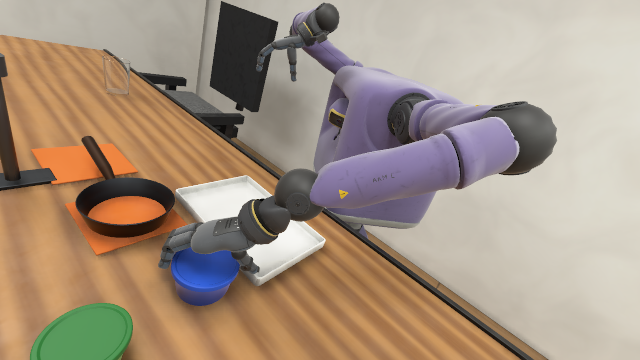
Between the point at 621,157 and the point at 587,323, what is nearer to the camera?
the point at 621,157

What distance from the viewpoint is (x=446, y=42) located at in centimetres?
178.1

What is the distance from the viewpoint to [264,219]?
34.6 centimetres

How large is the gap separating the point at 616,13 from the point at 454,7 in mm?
770

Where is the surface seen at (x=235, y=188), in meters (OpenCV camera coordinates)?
(-0.223, 0.022, 0.713)

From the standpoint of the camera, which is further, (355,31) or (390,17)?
(355,31)

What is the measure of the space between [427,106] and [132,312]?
62.4cm

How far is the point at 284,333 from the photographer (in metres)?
0.422

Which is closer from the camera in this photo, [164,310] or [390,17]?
[164,310]

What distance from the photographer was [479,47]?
1682mm

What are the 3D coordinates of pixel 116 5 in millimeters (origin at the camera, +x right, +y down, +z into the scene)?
(-1859, -1594, 2473)

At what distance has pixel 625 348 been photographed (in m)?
1.548

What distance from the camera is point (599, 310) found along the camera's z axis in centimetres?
158.4

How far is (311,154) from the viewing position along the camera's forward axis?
2.620m

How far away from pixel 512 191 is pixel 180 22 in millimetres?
3485

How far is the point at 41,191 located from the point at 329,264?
1.877 feet

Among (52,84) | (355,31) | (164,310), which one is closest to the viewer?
(164,310)

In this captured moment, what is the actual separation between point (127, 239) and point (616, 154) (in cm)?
213.5

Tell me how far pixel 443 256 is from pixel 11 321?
2211 mm

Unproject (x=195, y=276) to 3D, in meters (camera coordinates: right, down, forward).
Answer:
(-0.183, 0.142, 0.397)

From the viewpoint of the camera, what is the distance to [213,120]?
1734mm

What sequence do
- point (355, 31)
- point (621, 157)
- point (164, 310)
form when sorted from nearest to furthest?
point (164, 310)
point (621, 157)
point (355, 31)

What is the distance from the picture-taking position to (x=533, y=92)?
157.3 cm
